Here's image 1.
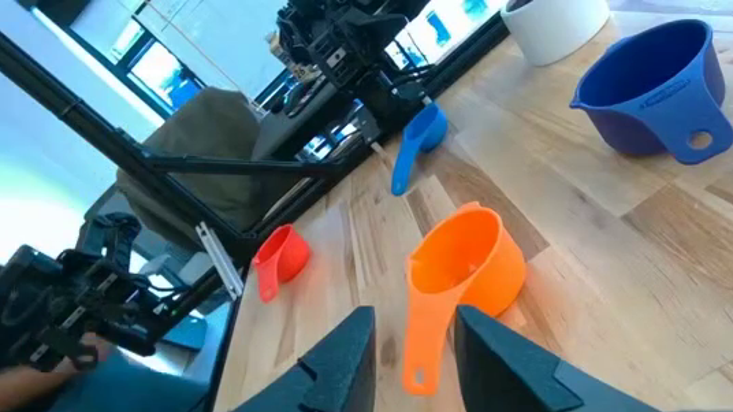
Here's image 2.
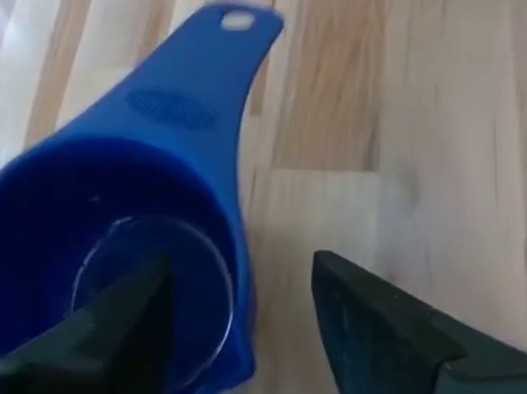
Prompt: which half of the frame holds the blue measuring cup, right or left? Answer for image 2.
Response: Left.

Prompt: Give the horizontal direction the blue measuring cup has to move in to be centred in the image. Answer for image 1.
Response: Left.

